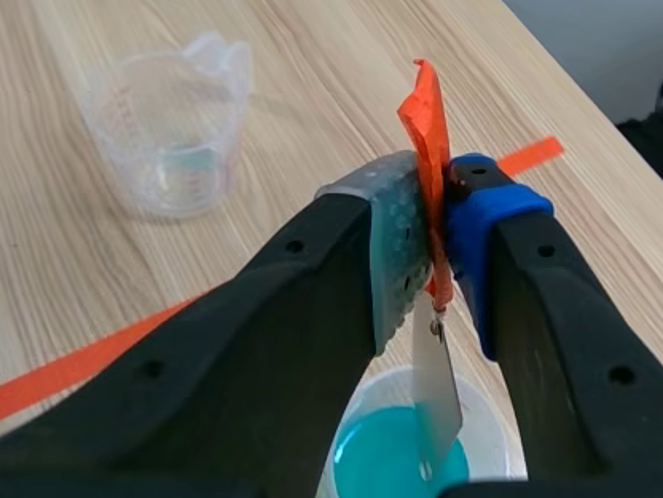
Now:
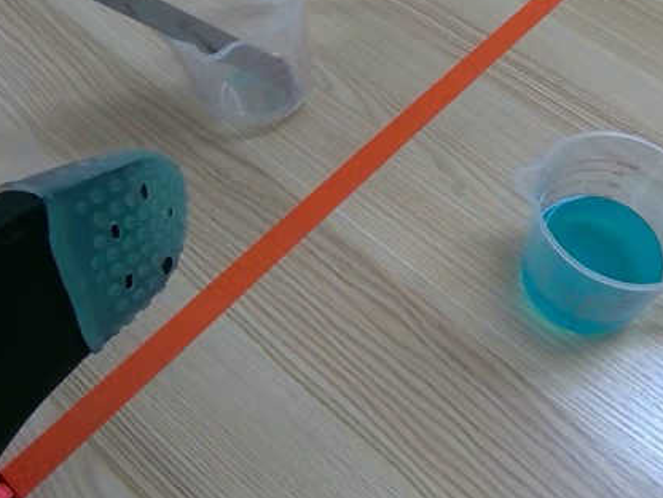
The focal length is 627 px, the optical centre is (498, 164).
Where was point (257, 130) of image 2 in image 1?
[162, 218]
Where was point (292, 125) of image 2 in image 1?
[197, 224]
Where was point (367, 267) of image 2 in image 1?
hidden
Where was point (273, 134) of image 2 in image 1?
[174, 228]
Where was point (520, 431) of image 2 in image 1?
out of view
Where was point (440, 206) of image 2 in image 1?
hidden
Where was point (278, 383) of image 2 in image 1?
hidden
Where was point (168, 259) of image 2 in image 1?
on the gripper
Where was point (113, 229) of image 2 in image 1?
on the gripper
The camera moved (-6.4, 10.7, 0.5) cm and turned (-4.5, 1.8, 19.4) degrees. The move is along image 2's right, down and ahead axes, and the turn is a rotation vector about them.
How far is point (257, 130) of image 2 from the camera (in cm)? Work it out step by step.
In image 1: (162, 218)
Lens distortion: small
Without the rotation = (162, 218) rotated by (4.5, -1.8, -19.4) degrees = (170, 282)
Shift in y = 282 - 130 = 152 px
Pixels from centre = 282 - 164 = 118 px
Depth = (focal length × move down - pixels from centre × move ahead) / shift = (627 × 10.7 - 118 × 0.5) / 152 = (6708.9 - 59) / 152 = 6649.9 / 152 = 43.7 cm
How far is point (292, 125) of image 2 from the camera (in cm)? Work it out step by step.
In image 1: (197, 224)
Lens distortion: small
Without the rotation = (197, 224) rotated by (4.5, -1.8, -19.4) degrees = (205, 276)
Shift in y = 276 - 125 = 151 px
Pixels from centre = 276 - 164 = 112 px
Depth = (focal length × move down - pixels from centre × move ahead) / shift = (627 × 10.7 - 112 × 0.5) / 151 = (6708.9 - 56) / 151 = 6652.9 / 151 = 44.1 cm
